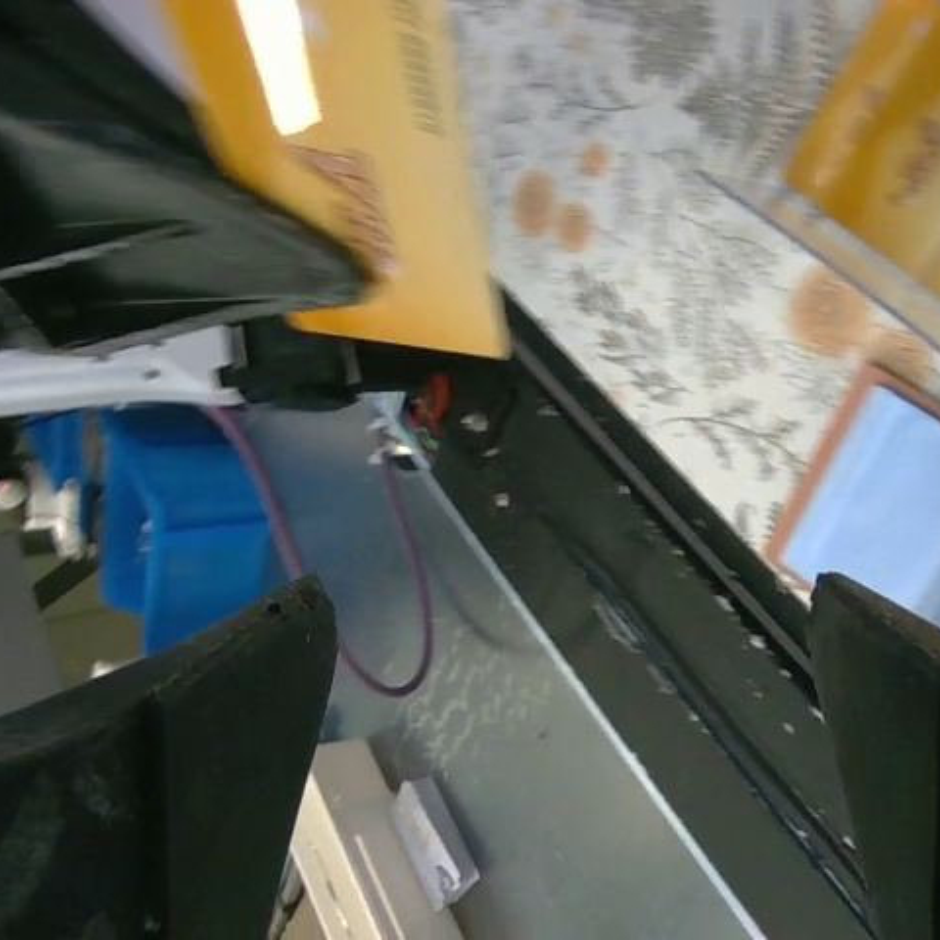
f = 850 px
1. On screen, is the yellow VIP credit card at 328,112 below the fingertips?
No.
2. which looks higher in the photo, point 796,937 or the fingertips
The fingertips are higher in the photo.
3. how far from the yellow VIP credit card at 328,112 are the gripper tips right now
About 0.096m straight-line.
